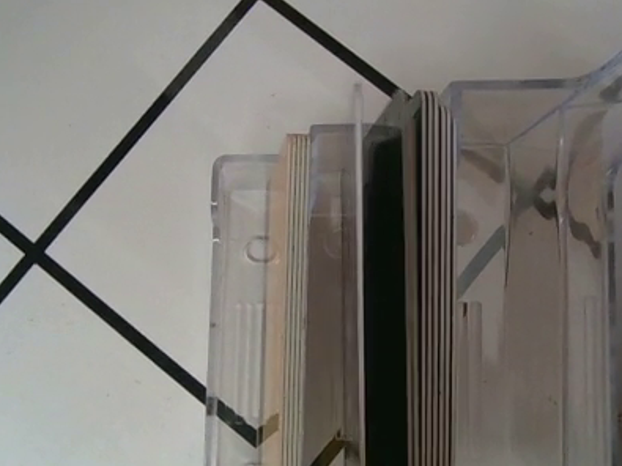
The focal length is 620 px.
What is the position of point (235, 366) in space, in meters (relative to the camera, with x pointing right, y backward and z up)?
(-0.020, -0.169, -0.036)

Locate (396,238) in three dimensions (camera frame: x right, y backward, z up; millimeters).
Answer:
(14, -98, -1)

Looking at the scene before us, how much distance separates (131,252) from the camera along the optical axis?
0.177 metres

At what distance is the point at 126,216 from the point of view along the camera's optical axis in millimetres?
179

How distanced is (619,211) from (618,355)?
0.90 inches

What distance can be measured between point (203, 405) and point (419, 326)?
0.315 ft

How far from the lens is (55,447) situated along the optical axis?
16.9cm

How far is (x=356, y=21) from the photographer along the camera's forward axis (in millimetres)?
185

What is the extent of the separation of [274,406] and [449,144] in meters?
0.095

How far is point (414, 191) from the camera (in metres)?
0.096

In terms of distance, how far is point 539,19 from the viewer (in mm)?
181

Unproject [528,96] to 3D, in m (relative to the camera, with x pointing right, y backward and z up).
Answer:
(0.062, -0.177, 0.039)

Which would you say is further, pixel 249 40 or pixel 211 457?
pixel 249 40

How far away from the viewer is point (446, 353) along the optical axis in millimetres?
90

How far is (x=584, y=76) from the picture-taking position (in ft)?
0.580

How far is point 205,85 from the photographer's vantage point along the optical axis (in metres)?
0.184

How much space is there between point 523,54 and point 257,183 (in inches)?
3.35

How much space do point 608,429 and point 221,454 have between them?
105 millimetres

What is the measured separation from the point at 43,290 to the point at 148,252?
31 millimetres
